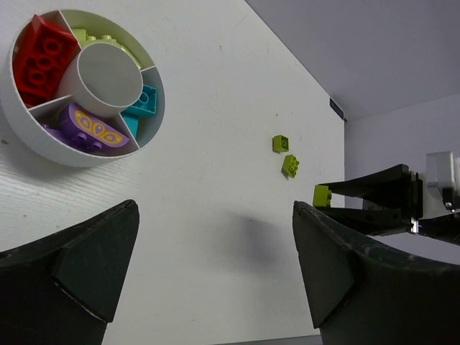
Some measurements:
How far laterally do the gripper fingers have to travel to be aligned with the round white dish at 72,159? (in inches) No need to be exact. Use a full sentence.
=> The horizontal offset in the image from the tool tip to the round white dish at 72,159 is 6 in to the left.
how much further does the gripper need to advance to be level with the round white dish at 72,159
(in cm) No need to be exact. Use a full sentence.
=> In the gripper's forward direction, the gap from the tips to the round white dish at 72,159 measures 11 cm.
